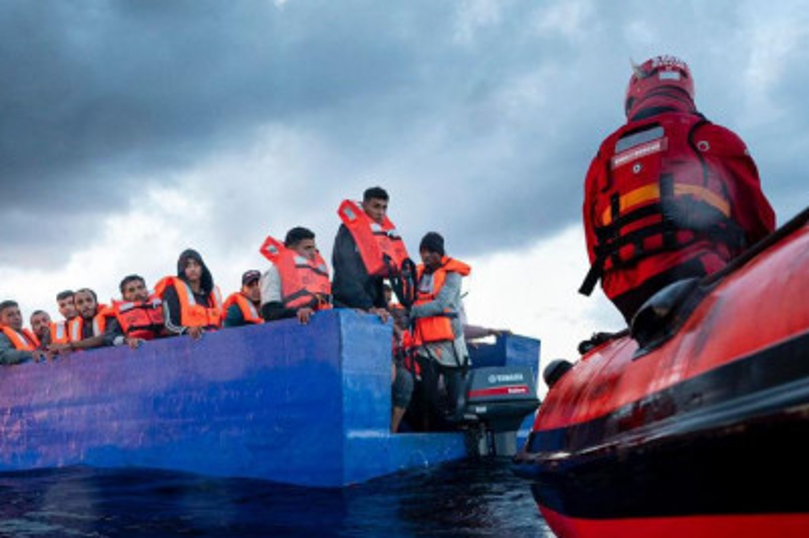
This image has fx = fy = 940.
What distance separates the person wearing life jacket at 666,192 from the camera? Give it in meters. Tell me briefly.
3.01 m, roughly.

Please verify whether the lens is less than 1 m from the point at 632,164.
Nope

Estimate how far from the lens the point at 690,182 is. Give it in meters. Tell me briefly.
That's 2.99 m.

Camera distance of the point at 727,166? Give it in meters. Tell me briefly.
About 3.01 m.

